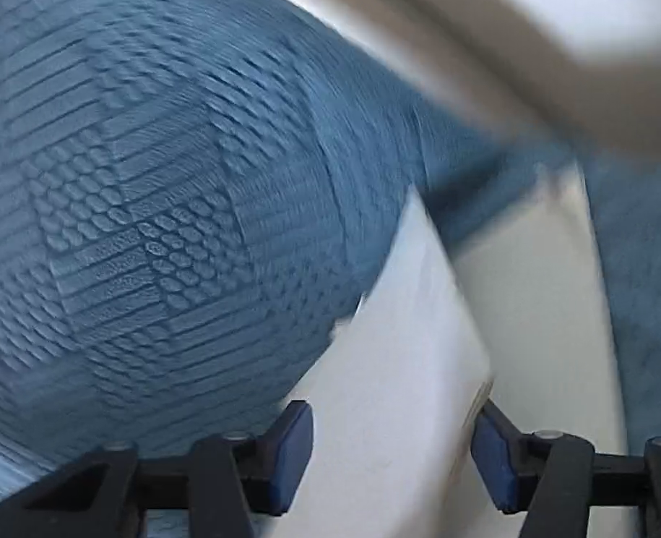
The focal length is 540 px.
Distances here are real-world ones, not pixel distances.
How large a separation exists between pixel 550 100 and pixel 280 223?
200 millimetres

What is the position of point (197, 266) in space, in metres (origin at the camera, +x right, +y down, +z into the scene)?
(-0.077, -0.002, 0.304)

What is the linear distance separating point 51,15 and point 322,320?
249 mm

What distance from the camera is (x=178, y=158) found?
286 millimetres

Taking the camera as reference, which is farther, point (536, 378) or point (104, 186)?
point (104, 186)

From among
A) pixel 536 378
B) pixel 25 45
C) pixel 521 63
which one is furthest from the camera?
pixel 521 63

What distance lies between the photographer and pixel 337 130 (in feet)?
0.95

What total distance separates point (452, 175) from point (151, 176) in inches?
6.77

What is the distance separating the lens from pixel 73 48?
0.26 meters

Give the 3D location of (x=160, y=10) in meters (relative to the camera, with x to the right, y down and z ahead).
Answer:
(-0.097, -0.142, 0.263)

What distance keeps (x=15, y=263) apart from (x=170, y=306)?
0.10 metres

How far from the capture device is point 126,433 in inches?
12.42

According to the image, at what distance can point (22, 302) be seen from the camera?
289 mm

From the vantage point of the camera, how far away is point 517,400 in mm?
203

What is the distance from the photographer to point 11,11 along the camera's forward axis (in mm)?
253

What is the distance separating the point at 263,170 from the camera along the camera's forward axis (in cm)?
29.6

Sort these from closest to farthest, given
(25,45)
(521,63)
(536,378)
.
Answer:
(536,378)
(25,45)
(521,63)

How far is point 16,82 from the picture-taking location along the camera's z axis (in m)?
0.26

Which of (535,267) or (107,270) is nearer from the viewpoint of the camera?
(535,267)

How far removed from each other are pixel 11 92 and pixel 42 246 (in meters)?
0.09

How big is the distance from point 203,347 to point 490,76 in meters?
0.26

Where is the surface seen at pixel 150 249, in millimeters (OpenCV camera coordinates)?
(-103, -11, 296)
